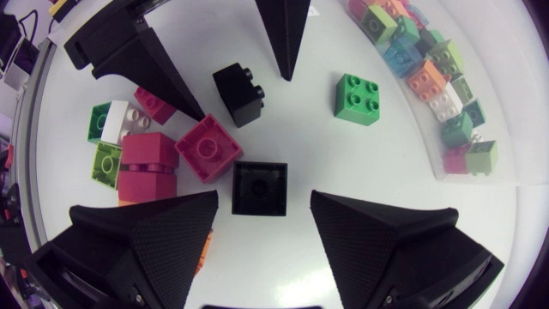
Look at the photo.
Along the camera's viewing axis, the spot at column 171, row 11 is 169 mm out.
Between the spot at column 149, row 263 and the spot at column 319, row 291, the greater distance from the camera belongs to the spot at column 319, row 291.
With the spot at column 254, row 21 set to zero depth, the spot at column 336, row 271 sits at -93 mm.
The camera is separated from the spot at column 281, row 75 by 142 mm.
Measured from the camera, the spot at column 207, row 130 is 124 mm away.
